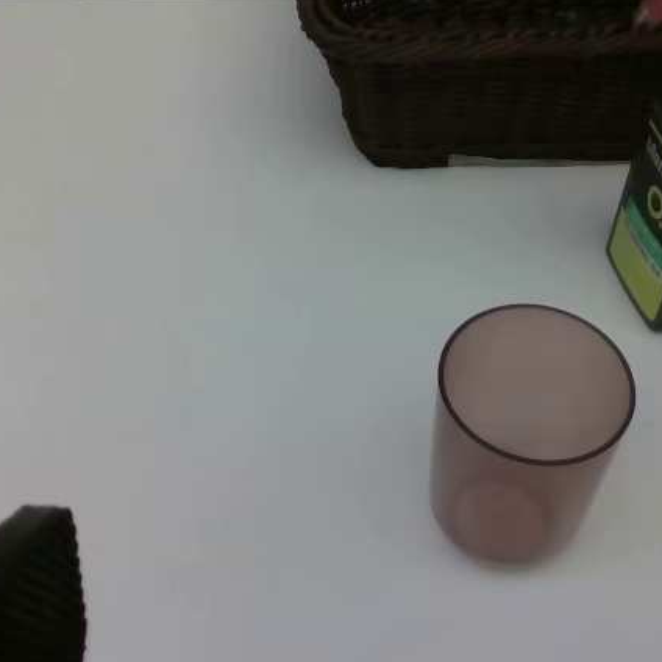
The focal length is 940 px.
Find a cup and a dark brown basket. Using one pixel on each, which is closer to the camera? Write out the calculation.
Cup: at (536, 387), depth ≈ 37.9 cm
Dark brown basket: at (473, 36), depth ≈ 45.1 cm
Compare the depths: 37.9 < 45.1
Answer: cup
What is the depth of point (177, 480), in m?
0.401
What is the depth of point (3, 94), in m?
0.570
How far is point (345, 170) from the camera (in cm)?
53.4
